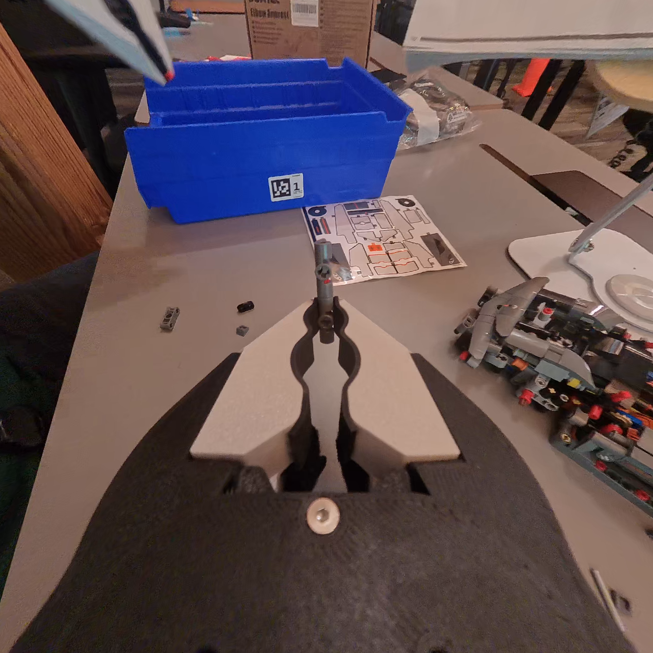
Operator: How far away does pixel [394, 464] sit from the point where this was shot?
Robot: It's roughly 0.065m from the lens.
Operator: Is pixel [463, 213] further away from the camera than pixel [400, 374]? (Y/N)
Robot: Y
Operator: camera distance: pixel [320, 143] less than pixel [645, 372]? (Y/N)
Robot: N
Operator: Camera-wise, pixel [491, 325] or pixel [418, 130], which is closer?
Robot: Pixel [491, 325] is closest.
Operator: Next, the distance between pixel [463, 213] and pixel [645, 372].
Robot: About 0.258m apart.
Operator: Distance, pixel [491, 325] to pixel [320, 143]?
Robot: ~0.249m
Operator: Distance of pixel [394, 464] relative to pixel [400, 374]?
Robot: Around 0.028m.
